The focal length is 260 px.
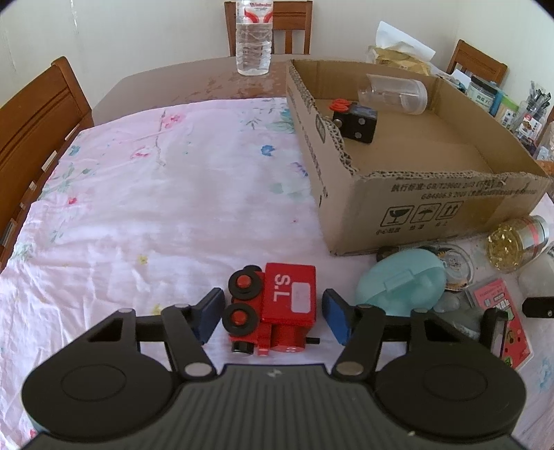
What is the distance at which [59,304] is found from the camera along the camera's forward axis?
0.143m

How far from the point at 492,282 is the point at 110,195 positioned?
35.3cm

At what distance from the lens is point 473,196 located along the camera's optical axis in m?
0.141

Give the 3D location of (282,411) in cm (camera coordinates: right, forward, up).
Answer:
(0.2, 4.5, -3.8)

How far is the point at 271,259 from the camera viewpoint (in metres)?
0.177

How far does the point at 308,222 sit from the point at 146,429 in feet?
0.583

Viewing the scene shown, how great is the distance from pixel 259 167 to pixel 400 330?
19.1cm

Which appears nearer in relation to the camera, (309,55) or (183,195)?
(183,195)

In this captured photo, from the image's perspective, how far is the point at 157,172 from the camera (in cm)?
22.9

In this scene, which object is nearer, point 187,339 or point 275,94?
point 187,339

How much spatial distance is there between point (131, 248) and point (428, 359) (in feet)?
0.644

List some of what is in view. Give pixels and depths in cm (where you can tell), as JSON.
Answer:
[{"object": "red toy train", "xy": [277, 308], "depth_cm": 12.8}, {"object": "water bottle", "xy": [253, 38]}, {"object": "mint oval case", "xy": [402, 282], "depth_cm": 13.0}, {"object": "black toy block", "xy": [357, 123], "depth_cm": 22.5}, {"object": "cardboard box", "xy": [416, 197], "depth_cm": 13.6}, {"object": "clear jar", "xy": [395, 93]}]

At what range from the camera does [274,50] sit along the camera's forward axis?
3.135 ft

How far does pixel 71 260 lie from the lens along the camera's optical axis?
0.549 ft

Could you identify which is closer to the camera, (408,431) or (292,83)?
(408,431)

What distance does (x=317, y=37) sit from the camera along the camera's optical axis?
3.145 feet

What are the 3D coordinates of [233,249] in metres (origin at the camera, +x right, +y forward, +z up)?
(-0.029, 0.181, -0.011)

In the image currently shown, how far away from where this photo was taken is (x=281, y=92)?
35.5cm
